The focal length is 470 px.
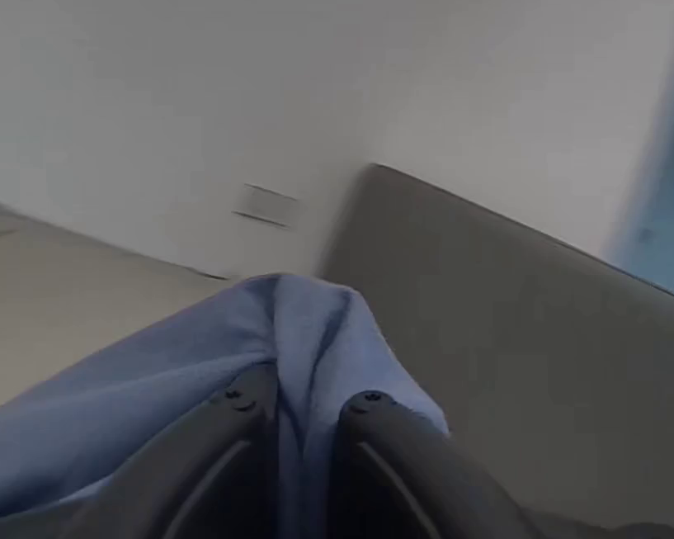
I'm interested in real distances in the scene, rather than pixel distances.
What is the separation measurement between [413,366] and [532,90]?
2.353 feet

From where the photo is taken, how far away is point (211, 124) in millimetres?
1201

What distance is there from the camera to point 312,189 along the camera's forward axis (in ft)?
4.653

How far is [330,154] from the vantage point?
1.394m

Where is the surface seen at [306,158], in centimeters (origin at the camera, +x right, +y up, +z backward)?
(-9.0, 33.0, -136.5)

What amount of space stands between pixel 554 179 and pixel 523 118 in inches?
7.83

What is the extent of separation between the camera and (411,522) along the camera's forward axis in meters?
0.071

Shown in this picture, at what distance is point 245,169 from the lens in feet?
4.268

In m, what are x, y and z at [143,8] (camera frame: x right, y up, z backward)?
(-0.494, 0.646, -0.989)

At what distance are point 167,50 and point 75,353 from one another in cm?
78.8

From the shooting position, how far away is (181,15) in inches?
40.85

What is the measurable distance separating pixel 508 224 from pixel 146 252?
963 millimetres

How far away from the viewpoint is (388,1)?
1260 mm

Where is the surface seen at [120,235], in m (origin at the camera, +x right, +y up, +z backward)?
(-0.604, 0.077, -1.220)

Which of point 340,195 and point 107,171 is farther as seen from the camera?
point 340,195

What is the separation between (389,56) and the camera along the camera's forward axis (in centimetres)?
133.8

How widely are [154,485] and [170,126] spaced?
123.3 centimetres

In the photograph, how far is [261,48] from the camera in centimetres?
116.5

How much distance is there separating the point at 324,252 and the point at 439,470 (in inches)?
56.66

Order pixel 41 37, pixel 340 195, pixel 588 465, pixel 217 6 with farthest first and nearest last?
1. pixel 340 195
2. pixel 217 6
3. pixel 41 37
4. pixel 588 465

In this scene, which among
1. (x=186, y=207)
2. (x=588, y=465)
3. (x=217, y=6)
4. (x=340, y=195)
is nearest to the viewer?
(x=588, y=465)

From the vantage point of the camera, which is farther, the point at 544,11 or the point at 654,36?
the point at 544,11

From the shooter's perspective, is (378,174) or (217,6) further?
(378,174)
